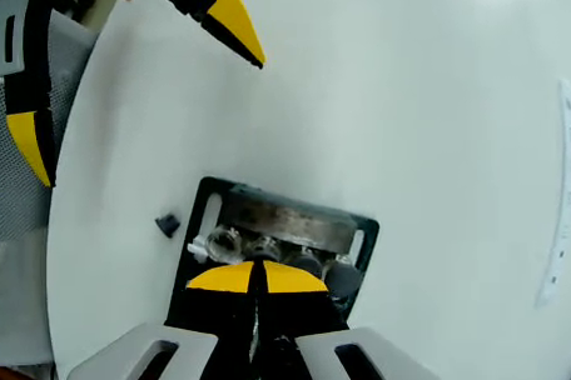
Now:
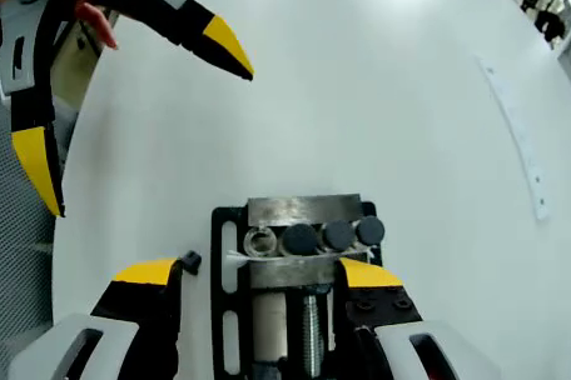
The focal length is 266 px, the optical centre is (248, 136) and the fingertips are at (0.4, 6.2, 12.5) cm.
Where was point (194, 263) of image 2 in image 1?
[170, 228]
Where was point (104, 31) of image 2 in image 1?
out of view
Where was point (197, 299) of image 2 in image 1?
[166, 260]
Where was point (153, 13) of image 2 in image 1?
out of view
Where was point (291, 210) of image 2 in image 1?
[270, 219]
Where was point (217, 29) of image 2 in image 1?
[226, 6]
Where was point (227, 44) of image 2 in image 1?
[234, 26]
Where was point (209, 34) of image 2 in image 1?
[214, 13]
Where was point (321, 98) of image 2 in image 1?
[365, 82]
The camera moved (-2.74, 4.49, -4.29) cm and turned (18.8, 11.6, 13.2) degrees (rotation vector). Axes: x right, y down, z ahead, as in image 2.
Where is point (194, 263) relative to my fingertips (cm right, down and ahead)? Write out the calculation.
In image 1: (170, 228)
Lens distortion: large, but it has little effect on this depth
Corrected for the turn = (170, 228) rotated by (-18.8, -11.6, -13.2) degrees = (125, 387)
Parallax in y = 387 − 263 = 124 px
Pixels from centre = 387 − 136 = 251 px
Depth = (focal length × move down − pixels from centre × move ahead) ÷ parallax = (266 × 4.49 − 251 × (-4.29)) ÷ 124 = (1194.34 − (-1076.79)) ÷ 124 = 2271.13 ÷ 124 = 18.3 cm
Right of the camera ≈ -4.1 cm
Down from the camera ≈ 9.7 cm
From the fingertips = (right, down, depth) − fingertips = (-4.1, 9.7, 18.3) − (0.4, 6.2, 12.5) = (-4.5, 3.5, 5.8) cm
Would closing now pinch that exact spot? no
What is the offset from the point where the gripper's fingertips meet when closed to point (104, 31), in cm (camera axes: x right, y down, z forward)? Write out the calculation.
In image 1: out of view, so can't triangulate
Estimated depth ≈ 19.6 cm
Right of the camera ≈ -12.6 cm
Down from the camera ≈ -9.2 cm
From the fingertips = (right, down, depth) − fingertips = (-12.6, -9.2, 19.6) − (0.4, 6.2, 12.5) = (-13.0, -15.4, 7.1) cm
Would closing now pinch that exact spot? no
